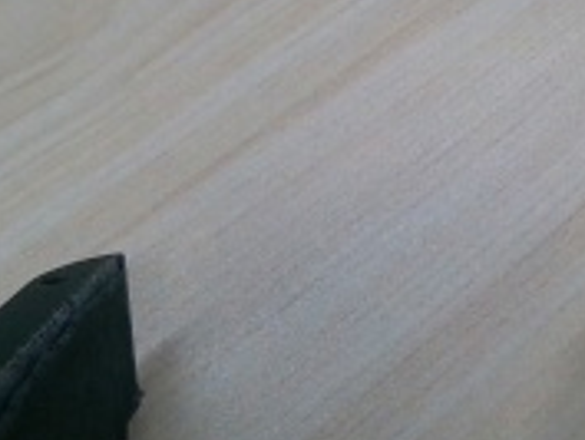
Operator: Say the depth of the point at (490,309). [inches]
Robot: I'd estimate 4.3 inches.
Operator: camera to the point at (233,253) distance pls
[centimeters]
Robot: About 11.8 centimeters.
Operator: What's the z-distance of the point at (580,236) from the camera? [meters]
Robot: Roughly 0.115 meters.
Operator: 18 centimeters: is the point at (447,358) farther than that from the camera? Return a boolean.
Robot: False
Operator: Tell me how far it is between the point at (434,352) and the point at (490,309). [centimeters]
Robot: roughly 1.2 centimeters
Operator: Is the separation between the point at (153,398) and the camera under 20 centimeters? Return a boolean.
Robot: True
